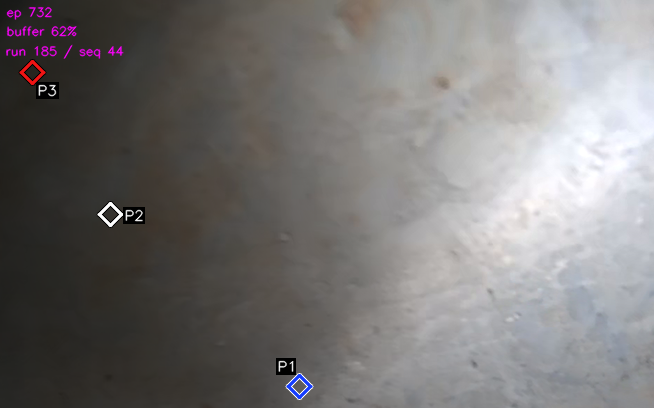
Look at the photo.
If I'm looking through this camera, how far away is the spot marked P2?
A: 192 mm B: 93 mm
B: 93 mm
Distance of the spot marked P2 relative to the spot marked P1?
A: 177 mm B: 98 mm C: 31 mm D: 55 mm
D: 55 mm
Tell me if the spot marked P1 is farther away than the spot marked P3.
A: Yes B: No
A: Yes
